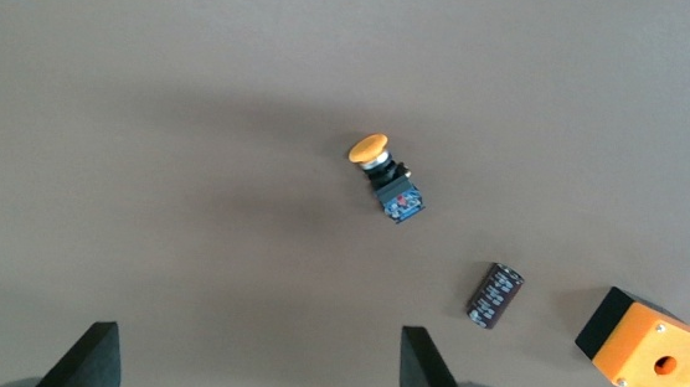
Query: Suppose the small dark cylinder near (x=493, y=294) stays put and the orange-capped button near (x=384, y=171) is blown away from it. Would the orange-capped button near (x=384, y=171) drift to the right in the photo?
Result: no
Query: To reach the orange-capped button near (x=384, y=171) starting at the small dark cylinder near (x=493, y=294), which would be the wrong way to move in the image, right or left?
Result: right
